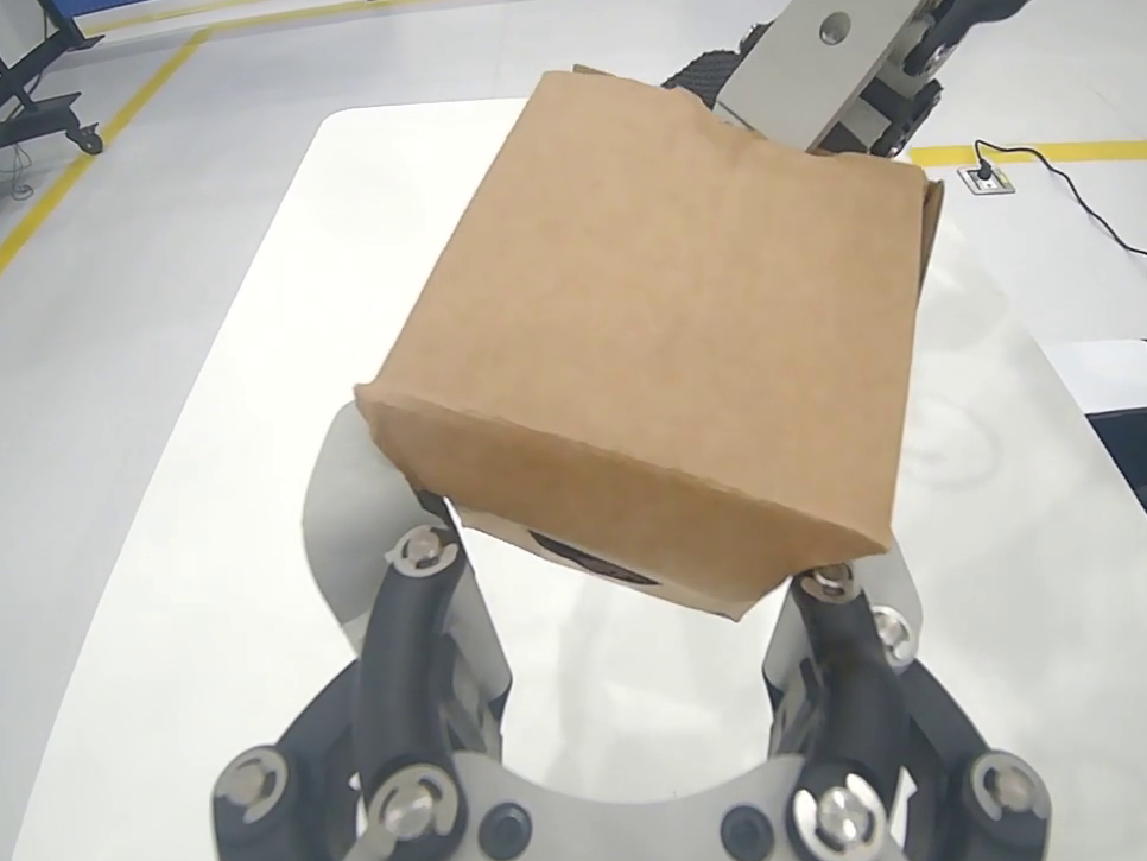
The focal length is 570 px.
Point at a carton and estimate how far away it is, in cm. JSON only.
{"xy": [665, 316], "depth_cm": 8.9}
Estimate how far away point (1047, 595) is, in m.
0.30
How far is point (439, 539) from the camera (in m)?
0.09
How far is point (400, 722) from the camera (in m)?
0.07
